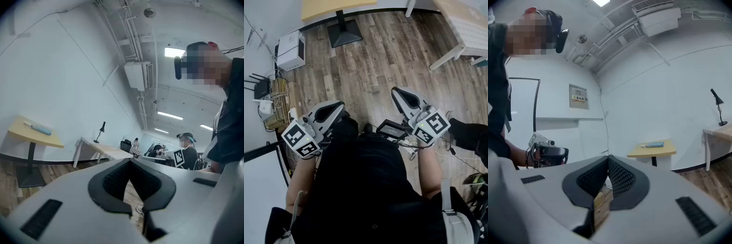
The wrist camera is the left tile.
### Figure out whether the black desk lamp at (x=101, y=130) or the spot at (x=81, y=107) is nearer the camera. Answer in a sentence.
Comparing how far the spot at (x=81, y=107) and the black desk lamp at (x=101, y=130) are from the camera, the nearer is the spot at (x=81, y=107).

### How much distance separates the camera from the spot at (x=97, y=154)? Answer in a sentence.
From the lens, the spot at (x=97, y=154) is about 2.08 meters away.

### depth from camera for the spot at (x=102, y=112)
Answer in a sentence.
Seen from the camera, the spot at (x=102, y=112) lies at a depth of 1.86 meters.

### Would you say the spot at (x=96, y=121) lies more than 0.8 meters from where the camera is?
Yes

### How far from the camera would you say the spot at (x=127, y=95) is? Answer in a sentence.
The distance from the camera to the spot at (x=127, y=95) is 2.61 meters.

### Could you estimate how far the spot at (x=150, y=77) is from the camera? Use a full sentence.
The camera's distance to the spot at (x=150, y=77) comes out to 1.70 meters.

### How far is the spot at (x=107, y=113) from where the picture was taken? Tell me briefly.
The spot at (x=107, y=113) is at a depth of 2.01 meters.

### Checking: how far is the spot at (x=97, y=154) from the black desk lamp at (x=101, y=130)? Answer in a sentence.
The real-world distance between the spot at (x=97, y=154) and the black desk lamp at (x=101, y=130) is approximately 0.97 meters.

